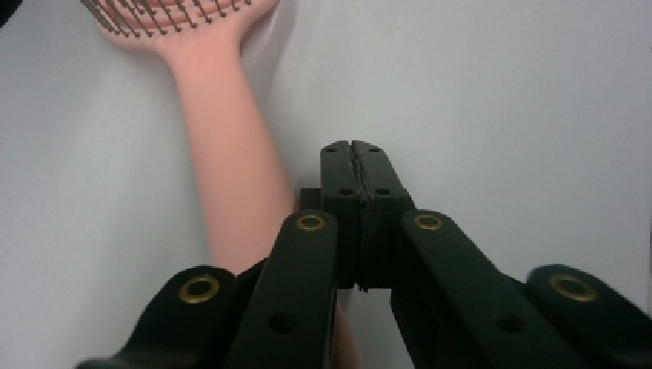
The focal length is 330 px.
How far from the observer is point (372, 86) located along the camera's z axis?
12.1cm

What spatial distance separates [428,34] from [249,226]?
0.10 meters

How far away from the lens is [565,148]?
4.46 inches

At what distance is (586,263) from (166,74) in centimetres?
15.7

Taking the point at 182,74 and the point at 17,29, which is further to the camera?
the point at 17,29

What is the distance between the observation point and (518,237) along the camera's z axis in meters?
0.11

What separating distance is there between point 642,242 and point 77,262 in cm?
18.1

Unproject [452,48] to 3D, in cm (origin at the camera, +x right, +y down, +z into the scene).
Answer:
(4.7, -5.1, 12.4)

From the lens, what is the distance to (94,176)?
0.12 meters

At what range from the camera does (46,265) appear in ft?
0.35

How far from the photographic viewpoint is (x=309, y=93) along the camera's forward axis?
0.396 ft

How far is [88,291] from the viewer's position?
0.10m

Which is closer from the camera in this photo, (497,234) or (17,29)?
(497,234)

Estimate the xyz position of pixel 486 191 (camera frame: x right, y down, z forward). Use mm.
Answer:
(53, 2, 110)

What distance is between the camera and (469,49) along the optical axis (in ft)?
0.41

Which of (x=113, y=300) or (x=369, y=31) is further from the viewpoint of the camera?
(x=369, y=31)

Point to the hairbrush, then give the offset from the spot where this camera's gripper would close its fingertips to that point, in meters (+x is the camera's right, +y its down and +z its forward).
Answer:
[226, 165], offset (-0.039, -0.008, -0.013)

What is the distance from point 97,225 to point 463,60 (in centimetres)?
14.1
